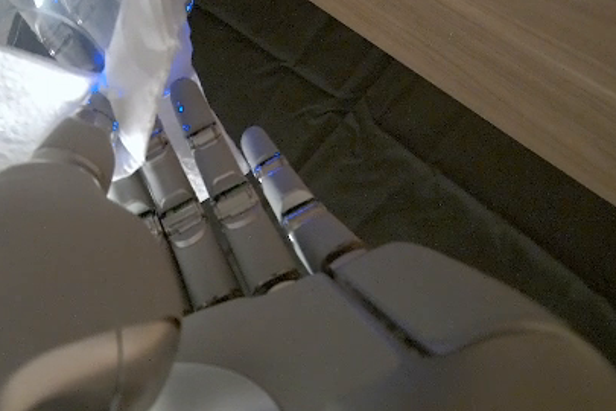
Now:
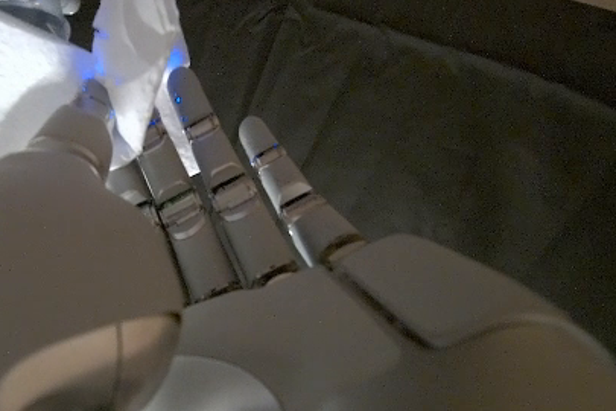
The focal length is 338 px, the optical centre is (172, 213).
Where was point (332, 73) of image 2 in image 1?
[372, 191]
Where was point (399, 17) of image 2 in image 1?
[453, 165]
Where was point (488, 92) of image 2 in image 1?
[525, 273]
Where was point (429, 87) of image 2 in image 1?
[465, 243]
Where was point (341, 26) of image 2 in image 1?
[394, 151]
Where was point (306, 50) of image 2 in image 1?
[353, 159]
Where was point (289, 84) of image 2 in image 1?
[327, 184]
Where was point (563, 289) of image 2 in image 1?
out of view
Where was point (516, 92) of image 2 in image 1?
[553, 284]
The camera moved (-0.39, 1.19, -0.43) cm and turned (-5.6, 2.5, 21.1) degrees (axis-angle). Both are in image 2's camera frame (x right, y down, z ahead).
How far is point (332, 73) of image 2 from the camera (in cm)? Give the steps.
Same point in image 1: (372, 191)
Lens distortion: small, but non-square pixels can throw off triangulation
Depth by eye ≈ 45.0 cm
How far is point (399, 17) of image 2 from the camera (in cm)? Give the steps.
Same point in image 1: (453, 165)
Lens distortion: small, but non-square pixels can throw off triangulation
Depth by eye ≈ 40.8 cm
